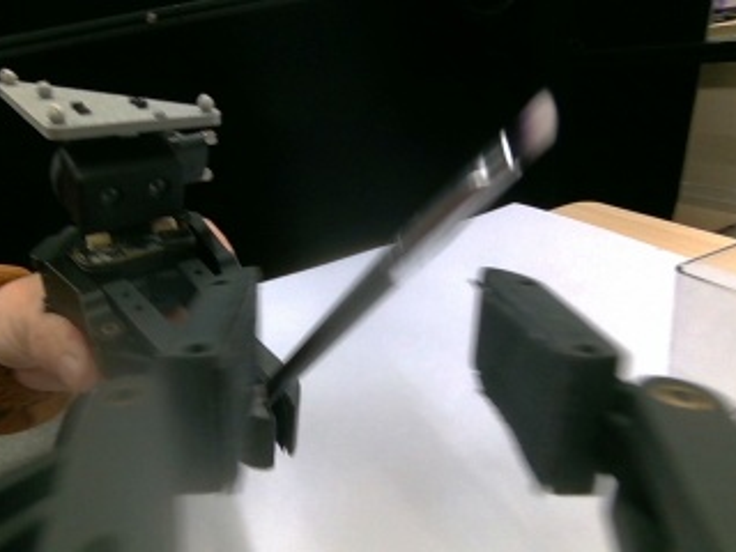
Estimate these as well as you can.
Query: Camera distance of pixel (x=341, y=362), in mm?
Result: approximately 374 millimeters
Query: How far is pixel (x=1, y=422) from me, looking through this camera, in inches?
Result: approximately 9.7 inches
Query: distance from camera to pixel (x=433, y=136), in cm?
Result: approximately 101.1 centimeters
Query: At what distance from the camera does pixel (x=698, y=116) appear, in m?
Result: approximately 1.452 meters
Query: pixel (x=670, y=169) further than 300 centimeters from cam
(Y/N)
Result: N
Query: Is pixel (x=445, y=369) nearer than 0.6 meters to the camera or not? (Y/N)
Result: Y
